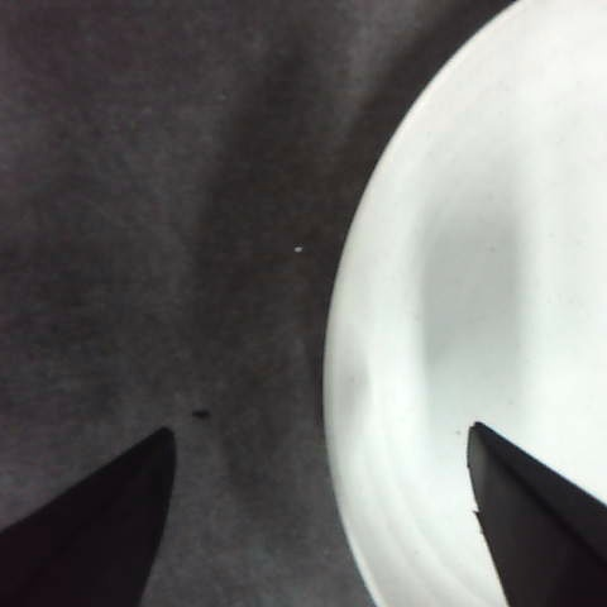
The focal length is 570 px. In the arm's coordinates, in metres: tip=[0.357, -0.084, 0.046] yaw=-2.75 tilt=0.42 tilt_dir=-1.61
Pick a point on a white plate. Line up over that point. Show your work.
White plate: at (568, 253)
Where the gripper would land: (324, 438)
Offset right in the image ≈ 0.072 m
Offset up in the image ≈ 0.044 m
Image right, in the arm's axes = (cos(yaw), sin(yaw)) = (cos(-2.75), sin(-2.75)) = (-0.924, -0.382)
Image up, in the arm's axes = (-sin(yaw), cos(yaw)) = (0.382, -0.924)
Move = offset right × image right + offset up × image up = 0.072 × (-0.924, -0.382) + 0.044 × (0.382, -0.924) = (-0.050, -0.068) m
New position = tip + move = (0.357, -0.084) + (-0.050, -0.068) = (0.307, -0.152) m
Distance to move = √((-0.050)² + (-0.068)²) = 0.084 m
Lined up already (within 0.02 m)? 0.084 ≥ 0.02, so no
